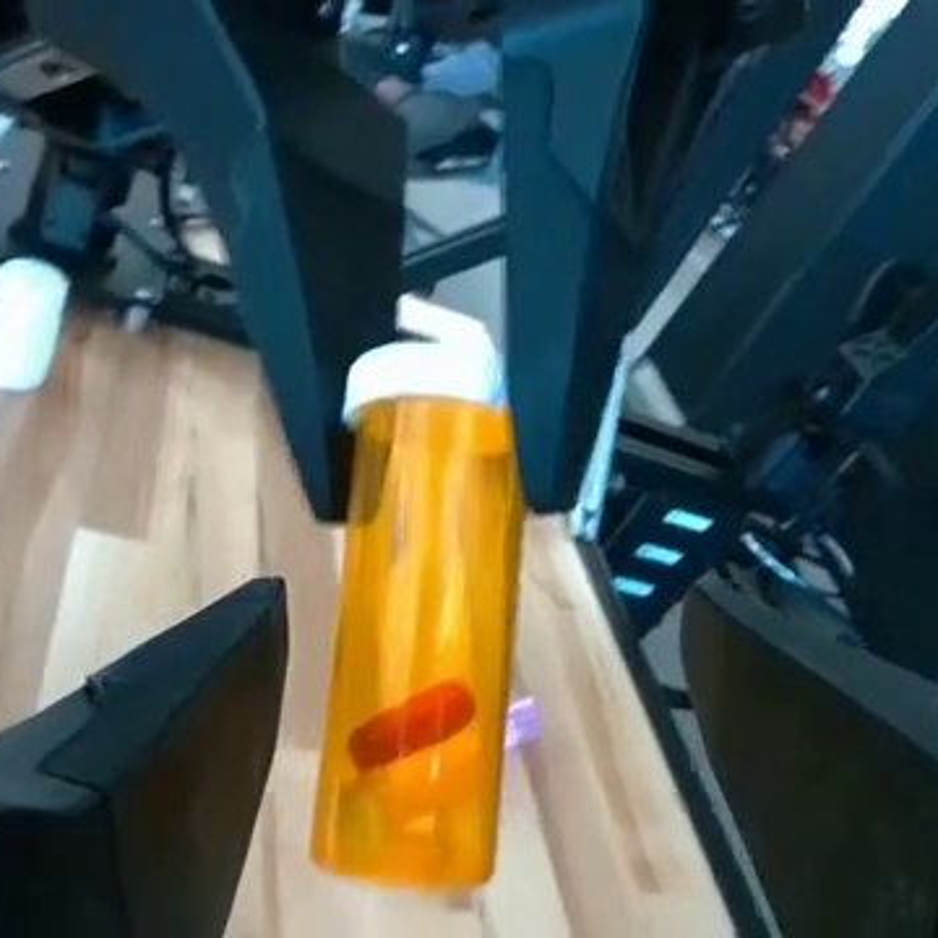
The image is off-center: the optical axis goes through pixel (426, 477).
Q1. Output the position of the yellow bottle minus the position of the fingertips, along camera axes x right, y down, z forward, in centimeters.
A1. (-0.9, -1.2, -1.3)

